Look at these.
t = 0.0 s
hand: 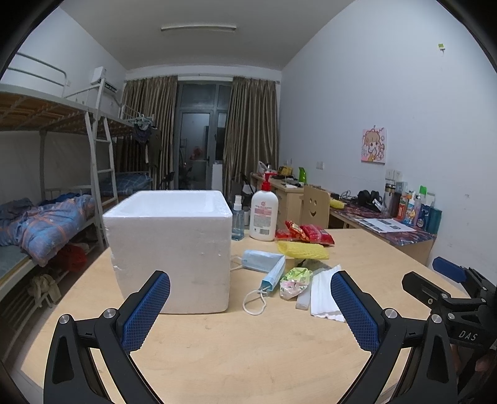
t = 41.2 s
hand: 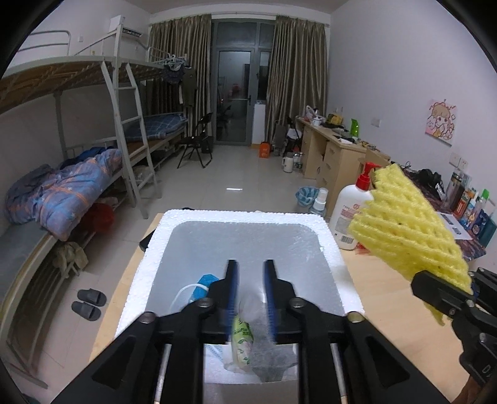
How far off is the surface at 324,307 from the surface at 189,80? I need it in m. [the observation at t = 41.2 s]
3.37 m.
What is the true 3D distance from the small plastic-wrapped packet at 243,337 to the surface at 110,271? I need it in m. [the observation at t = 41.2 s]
1.35 m.
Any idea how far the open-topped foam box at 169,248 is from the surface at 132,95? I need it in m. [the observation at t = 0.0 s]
4.31 m.
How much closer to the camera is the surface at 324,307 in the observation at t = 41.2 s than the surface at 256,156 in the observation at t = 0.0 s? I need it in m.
3.51 m.
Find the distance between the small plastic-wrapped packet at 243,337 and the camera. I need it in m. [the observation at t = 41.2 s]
0.18 m.
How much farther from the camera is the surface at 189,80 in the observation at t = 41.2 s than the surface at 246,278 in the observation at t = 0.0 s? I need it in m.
2.03 m.
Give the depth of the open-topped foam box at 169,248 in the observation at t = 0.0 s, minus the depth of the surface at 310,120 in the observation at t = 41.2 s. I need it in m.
-2.00 m.
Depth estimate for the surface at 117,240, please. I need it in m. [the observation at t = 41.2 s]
1.30 m.
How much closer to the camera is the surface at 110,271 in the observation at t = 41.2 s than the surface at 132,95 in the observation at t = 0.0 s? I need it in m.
1.73 m.
